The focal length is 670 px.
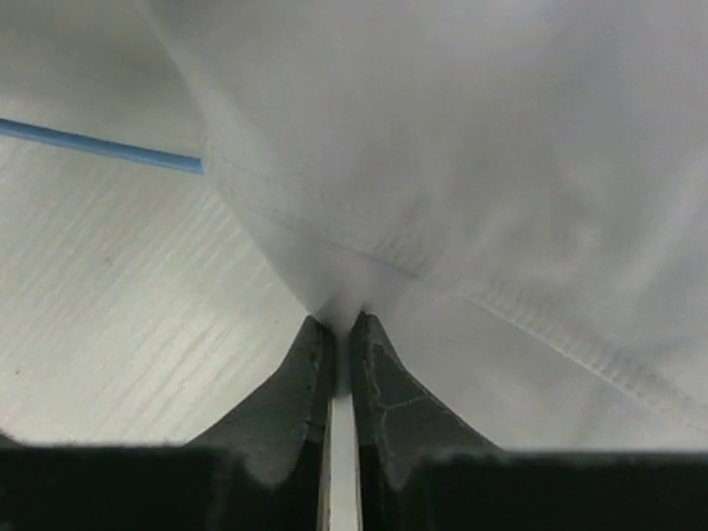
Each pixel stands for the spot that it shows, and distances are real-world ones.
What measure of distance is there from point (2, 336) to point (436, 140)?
0.402 feet

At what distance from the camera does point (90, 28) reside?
0.148m

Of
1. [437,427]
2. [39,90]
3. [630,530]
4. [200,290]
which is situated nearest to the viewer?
[630,530]

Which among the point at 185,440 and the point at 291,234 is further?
the point at 185,440

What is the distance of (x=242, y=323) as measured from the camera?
17.8 cm

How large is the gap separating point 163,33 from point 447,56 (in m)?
0.067

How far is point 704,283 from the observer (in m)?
0.189

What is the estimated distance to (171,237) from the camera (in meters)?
0.168

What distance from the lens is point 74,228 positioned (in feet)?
0.539

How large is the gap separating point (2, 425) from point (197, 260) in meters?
0.072

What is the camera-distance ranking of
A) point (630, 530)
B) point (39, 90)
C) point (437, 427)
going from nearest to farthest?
point (630, 530) < point (437, 427) < point (39, 90)

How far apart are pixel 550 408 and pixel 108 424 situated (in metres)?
0.126

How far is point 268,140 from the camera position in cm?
16.0

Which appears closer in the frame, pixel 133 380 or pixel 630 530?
pixel 630 530

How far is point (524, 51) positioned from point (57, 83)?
11.1 cm

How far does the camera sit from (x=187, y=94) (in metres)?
0.156

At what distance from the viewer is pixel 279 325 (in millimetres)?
180

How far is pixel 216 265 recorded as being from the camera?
172 mm

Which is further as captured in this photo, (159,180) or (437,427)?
(159,180)

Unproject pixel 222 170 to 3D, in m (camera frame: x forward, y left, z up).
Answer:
(0.163, 0.032, 0.024)

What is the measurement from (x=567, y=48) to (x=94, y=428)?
160 millimetres

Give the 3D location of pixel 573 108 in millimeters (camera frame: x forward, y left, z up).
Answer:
(168, -56, 40)

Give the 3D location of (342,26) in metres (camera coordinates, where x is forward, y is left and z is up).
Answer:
(0.153, 0.003, 0.056)
